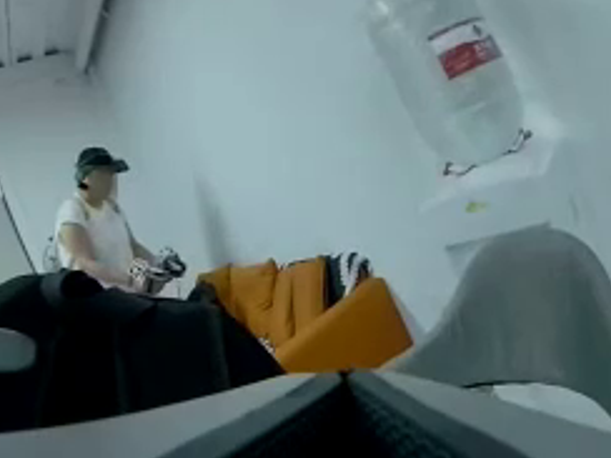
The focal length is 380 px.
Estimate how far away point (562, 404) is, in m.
0.77
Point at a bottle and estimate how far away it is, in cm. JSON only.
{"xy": [431, 36], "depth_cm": 72.9}
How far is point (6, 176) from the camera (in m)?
2.23
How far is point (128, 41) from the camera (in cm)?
215.5
